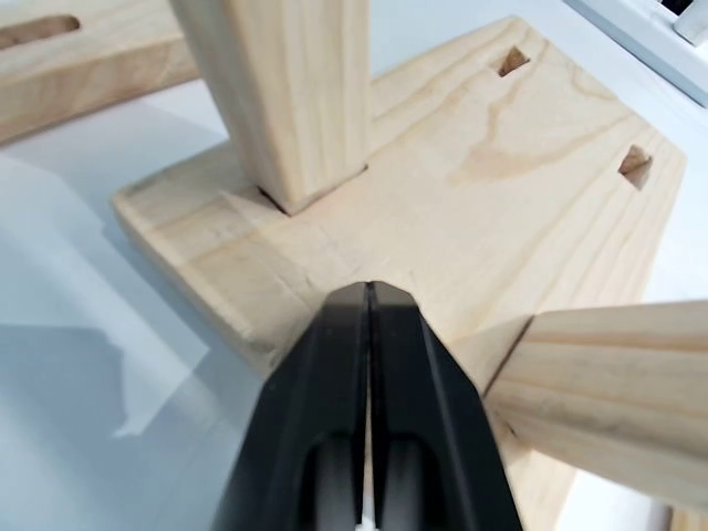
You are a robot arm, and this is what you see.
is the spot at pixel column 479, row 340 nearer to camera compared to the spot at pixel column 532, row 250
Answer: Yes.
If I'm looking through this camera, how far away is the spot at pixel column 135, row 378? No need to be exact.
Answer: 10 cm.
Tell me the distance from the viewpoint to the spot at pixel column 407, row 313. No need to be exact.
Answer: 8 cm.
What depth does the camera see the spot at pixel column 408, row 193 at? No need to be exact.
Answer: 13 cm.
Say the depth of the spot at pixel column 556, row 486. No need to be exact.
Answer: 10 cm.
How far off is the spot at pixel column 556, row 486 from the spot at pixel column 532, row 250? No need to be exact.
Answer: 8 cm.
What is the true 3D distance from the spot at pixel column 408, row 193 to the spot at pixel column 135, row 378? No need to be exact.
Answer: 11 cm.
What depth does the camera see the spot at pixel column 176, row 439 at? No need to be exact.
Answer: 10 cm.
